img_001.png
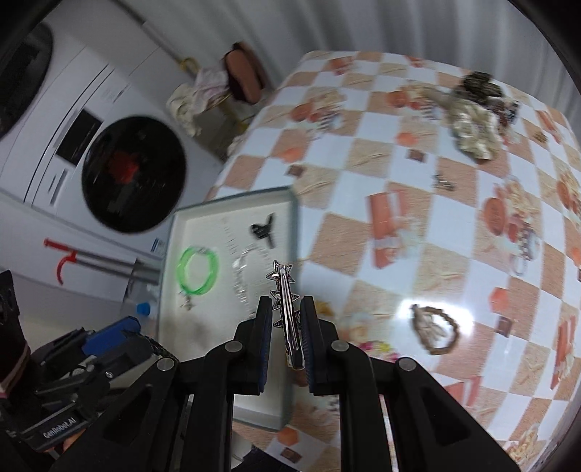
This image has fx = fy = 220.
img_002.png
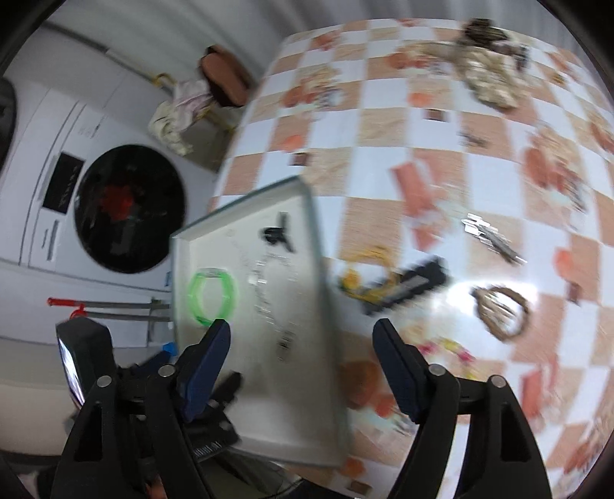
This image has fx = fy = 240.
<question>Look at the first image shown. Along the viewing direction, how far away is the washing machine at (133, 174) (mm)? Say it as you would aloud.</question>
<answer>seven hundred two millimetres</answer>
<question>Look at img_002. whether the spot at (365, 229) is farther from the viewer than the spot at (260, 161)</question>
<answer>no</answer>
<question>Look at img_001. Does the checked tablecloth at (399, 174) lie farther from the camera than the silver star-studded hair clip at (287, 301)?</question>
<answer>yes</answer>
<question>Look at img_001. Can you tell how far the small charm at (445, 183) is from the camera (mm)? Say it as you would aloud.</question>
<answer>two hundred twenty-three millimetres</answer>
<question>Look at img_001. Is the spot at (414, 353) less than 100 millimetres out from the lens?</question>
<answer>no</answer>
